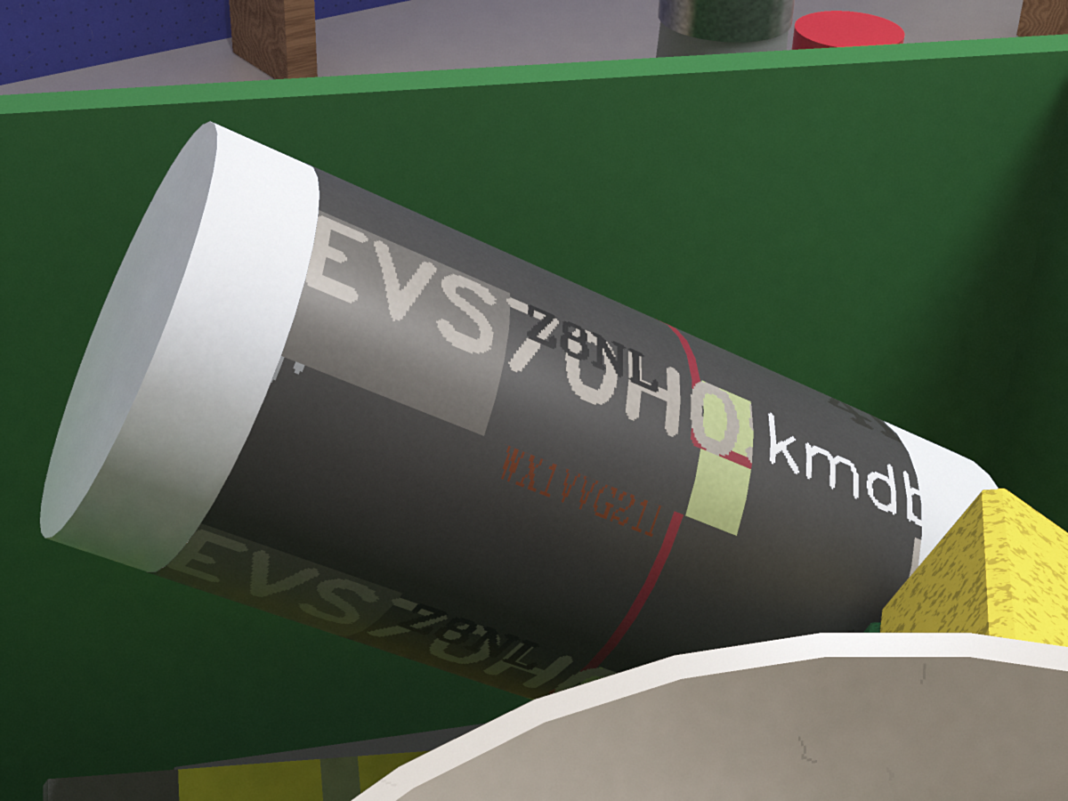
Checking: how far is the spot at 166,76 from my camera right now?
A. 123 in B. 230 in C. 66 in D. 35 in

A.

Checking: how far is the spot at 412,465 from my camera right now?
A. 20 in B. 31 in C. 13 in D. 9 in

D.

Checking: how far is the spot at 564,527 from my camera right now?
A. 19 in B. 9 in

B.

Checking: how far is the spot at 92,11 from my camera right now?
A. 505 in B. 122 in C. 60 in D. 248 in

B.

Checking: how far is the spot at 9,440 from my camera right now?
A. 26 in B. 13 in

B.

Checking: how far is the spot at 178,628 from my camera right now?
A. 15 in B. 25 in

A.

